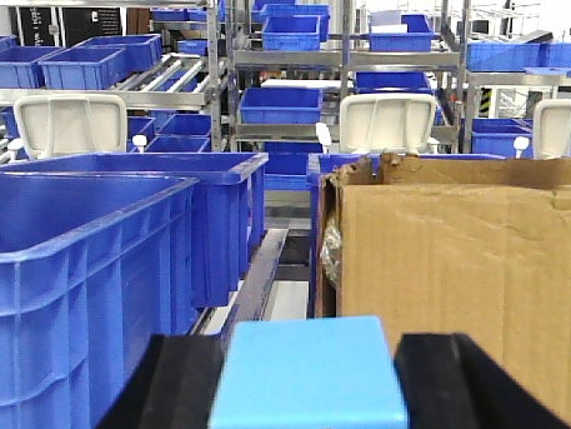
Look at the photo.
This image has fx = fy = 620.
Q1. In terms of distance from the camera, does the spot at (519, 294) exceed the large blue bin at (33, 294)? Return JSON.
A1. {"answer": true}

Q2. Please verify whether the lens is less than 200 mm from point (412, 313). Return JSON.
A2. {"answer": false}

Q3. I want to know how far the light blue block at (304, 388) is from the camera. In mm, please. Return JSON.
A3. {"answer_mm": 94}

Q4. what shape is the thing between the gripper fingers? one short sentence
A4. It's a rectangular block.

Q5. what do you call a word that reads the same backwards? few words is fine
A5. A palindrome

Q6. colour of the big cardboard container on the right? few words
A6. Light brown

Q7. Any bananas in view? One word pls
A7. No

